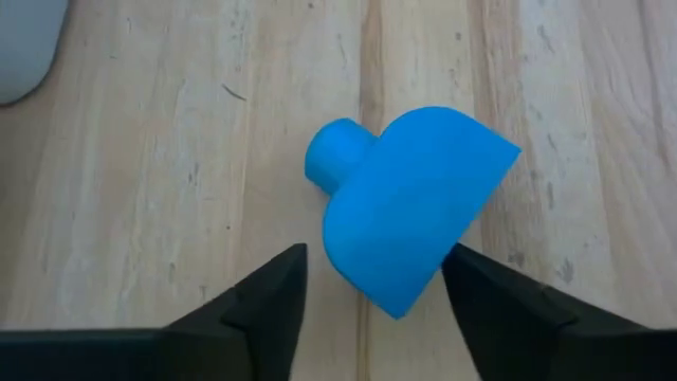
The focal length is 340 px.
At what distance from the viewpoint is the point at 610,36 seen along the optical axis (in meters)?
0.15

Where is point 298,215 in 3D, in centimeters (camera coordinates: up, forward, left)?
(-0.8, 14.1, 1.7)

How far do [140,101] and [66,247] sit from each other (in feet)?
0.23

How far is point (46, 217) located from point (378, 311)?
147 mm

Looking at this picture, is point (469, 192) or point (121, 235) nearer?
point (469, 192)

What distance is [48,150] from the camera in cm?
15.4

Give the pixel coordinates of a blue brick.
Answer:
[407, 212]

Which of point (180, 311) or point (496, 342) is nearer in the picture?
point (496, 342)

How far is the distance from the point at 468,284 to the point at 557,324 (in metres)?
0.03

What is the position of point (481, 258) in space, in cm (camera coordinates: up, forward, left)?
(-1.7, 9.0, -3.7)

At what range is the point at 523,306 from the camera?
66mm

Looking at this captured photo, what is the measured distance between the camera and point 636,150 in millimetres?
139

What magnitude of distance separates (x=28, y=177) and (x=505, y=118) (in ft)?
0.69

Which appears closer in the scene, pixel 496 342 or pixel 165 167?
pixel 496 342

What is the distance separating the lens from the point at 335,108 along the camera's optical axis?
0.15m

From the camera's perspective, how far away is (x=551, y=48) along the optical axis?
15.2 centimetres

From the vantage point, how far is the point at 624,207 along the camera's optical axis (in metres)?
0.14

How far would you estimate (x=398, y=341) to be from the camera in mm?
128
